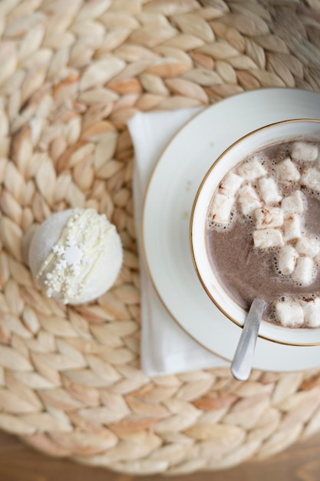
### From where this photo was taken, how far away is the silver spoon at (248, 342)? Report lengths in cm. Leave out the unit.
42.4

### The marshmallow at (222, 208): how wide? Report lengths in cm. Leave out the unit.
1.1

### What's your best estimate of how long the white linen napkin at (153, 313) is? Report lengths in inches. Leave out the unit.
5.5

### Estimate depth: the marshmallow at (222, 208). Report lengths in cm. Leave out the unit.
44.2

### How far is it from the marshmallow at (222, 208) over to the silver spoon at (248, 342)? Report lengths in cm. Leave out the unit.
6.9

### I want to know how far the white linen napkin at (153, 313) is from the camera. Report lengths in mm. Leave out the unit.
476

